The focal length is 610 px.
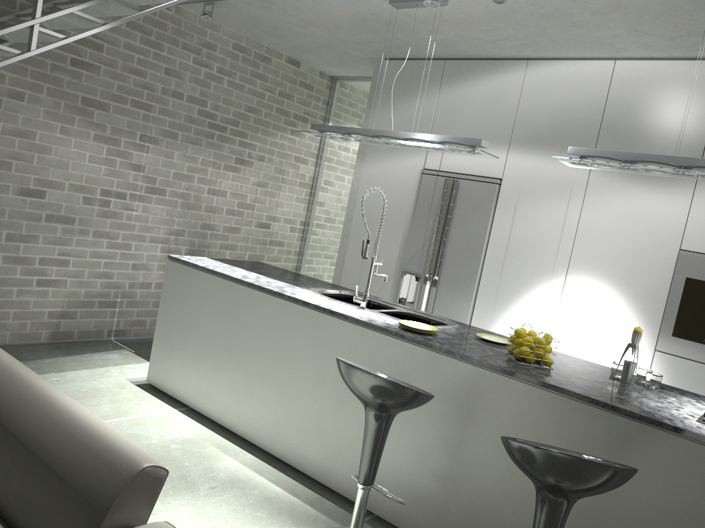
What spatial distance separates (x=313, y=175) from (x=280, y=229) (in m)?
0.76

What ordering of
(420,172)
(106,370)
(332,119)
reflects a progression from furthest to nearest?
(332,119)
(420,172)
(106,370)

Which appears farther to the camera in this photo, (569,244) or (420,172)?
(420,172)

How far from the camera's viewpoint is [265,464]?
357cm

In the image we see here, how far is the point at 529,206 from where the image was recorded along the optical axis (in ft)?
15.6

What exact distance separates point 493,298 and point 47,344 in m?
3.64

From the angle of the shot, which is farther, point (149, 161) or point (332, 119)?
point (332, 119)

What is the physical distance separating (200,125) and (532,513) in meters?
4.45

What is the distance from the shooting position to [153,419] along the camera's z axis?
12.8 feet

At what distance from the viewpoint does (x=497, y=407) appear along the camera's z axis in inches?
111

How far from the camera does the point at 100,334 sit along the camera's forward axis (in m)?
5.36

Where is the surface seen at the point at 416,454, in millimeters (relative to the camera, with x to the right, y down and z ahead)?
(319, 954, 3060)

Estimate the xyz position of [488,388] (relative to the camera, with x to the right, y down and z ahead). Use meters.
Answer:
(0.63, 0.58, 2.84)

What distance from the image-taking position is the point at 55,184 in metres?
4.80

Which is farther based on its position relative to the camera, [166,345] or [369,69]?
[369,69]

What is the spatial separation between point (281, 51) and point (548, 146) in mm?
3018

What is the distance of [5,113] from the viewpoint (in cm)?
442

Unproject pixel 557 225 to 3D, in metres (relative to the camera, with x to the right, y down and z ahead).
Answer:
(1.54, -0.29, 4.60)

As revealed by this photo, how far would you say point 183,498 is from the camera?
302cm

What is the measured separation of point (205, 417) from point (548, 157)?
3.15m

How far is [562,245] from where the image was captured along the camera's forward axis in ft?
15.0

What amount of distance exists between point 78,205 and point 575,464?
4.37m

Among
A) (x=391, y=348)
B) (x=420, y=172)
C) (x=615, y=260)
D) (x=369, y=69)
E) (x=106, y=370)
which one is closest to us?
(x=391, y=348)
